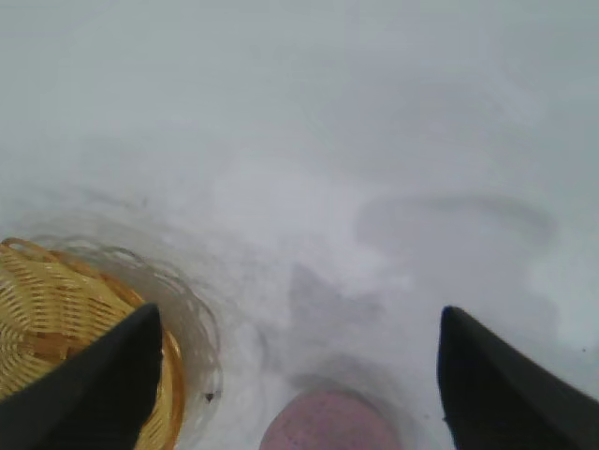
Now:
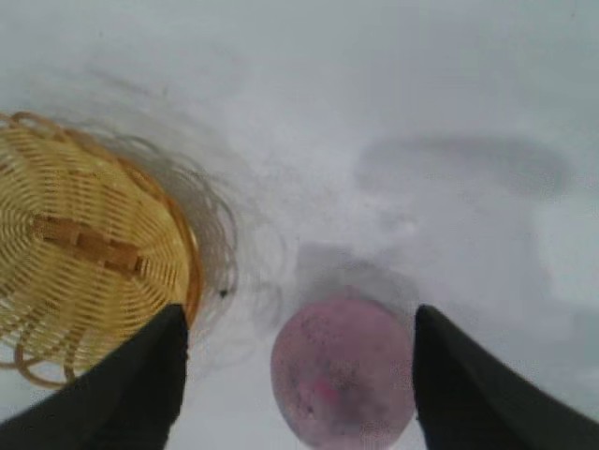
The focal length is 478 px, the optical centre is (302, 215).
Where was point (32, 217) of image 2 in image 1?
[22, 333]
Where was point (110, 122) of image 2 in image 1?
[96, 236]
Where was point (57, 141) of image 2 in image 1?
[44, 261]
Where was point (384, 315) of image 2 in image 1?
[366, 408]
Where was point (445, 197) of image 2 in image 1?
[413, 284]
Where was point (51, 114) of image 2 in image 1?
[40, 233]
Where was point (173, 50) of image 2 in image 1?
[152, 166]
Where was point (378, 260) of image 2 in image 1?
[356, 350]
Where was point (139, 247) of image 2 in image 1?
hidden
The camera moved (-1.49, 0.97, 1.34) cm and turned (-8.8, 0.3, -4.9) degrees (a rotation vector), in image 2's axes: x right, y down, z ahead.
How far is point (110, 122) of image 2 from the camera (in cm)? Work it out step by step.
Match in image 1: (96, 236)
Lens distortion: small
Without the rotation = (96, 236) rotated by (8.8, -0.3, 4.9) degrees = (93, 144)
Disparity in y = 144 - 122 = 22 px
Pixels from centre = 144 - 215 = -71 px
Depth = (focal length * move down - pixels from centre * move ahead) / disparity = (478 * 0.97 - (-71) * 1.34) / 22 = (463.66 - (-95.14)) / 22 = 558.8 / 22 = 25.4 cm
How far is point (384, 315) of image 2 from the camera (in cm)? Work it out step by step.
Match in image 1: (366, 408)
Lens distortion: small
Without the rotation = (366, 408) rotated by (8.8, -0.3, 4.9) degrees = (348, 331)
Disparity in x = 348 - 384 = -36 px
Pixels from centre = 348 - 302 = 46 px
Depth = (focal length * move right - pixels from centre * move ahead) / disparity = (478 * (-1.49) - 46 * 1.34) / (-36) = (-712.22 - 61.64) / (-36) = -773.86 / (-36) = 21.5 cm
